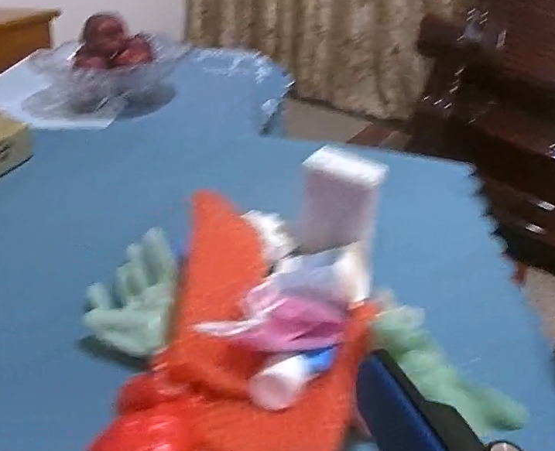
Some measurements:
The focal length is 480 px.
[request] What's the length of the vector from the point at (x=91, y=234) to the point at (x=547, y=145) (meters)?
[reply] The distance is about 1.334 m.
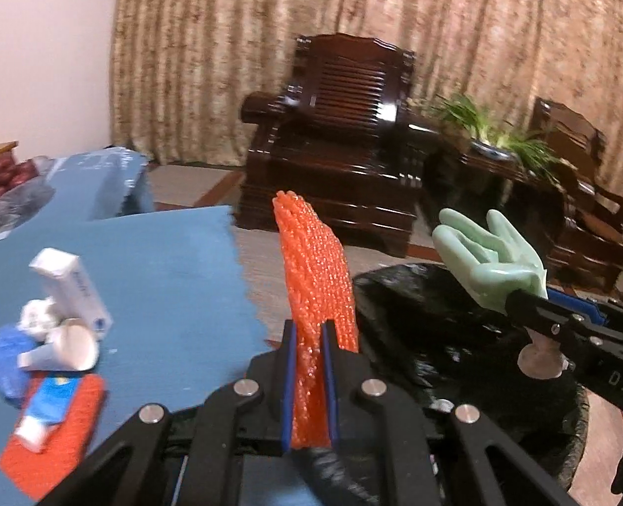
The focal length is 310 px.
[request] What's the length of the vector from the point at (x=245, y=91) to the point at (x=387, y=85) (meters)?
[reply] The distance is about 0.977 m.
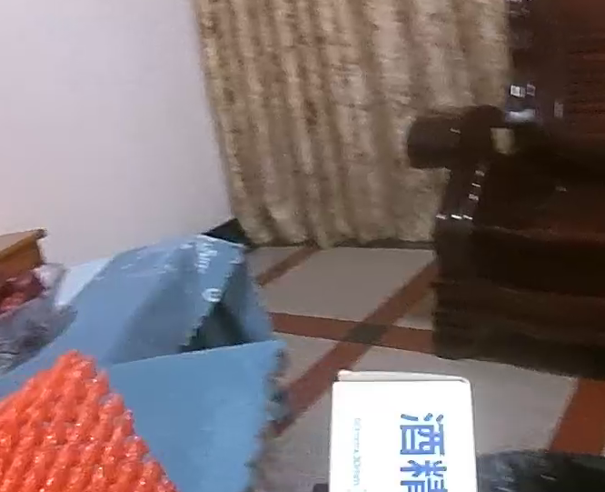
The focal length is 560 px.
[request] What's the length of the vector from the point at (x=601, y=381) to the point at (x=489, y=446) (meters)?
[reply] The distance is about 0.342 m.
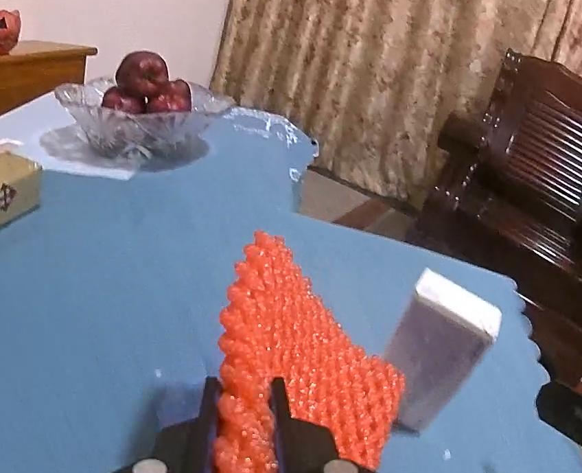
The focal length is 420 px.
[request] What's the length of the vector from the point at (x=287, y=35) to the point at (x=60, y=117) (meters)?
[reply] The distance is about 1.816 m.
